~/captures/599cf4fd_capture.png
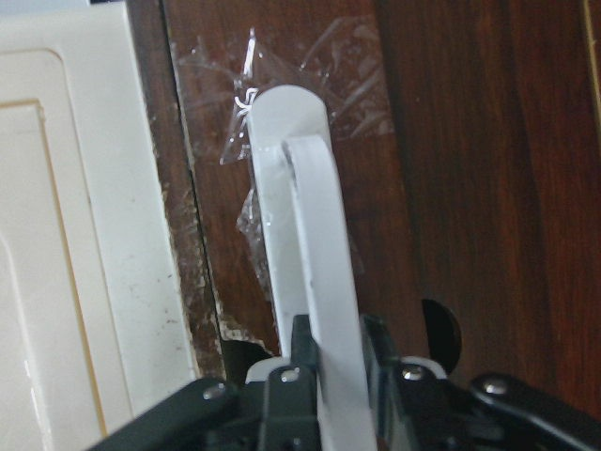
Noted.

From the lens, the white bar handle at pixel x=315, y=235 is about 0.130 m away.
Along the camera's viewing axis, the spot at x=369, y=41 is 0.175 m out.
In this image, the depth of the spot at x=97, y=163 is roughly 0.169 m.
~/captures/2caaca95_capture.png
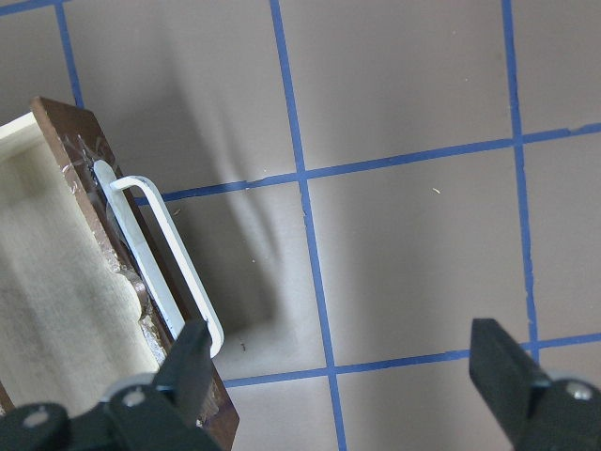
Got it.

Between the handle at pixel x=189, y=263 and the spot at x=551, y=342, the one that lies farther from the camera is the spot at x=551, y=342.
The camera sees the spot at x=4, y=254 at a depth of 0.419 m.
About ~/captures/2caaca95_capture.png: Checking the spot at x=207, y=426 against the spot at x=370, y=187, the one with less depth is the spot at x=207, y=426.
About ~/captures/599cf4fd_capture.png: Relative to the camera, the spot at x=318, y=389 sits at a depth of 0.128 m.
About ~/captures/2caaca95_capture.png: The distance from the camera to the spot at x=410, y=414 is 0.530 m.
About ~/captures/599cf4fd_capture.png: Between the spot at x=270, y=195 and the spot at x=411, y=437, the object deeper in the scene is the spot at x=270, y=195.
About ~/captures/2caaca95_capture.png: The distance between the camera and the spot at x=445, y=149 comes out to 0.480 m.
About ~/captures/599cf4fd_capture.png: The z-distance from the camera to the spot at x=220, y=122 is 0.166 m.
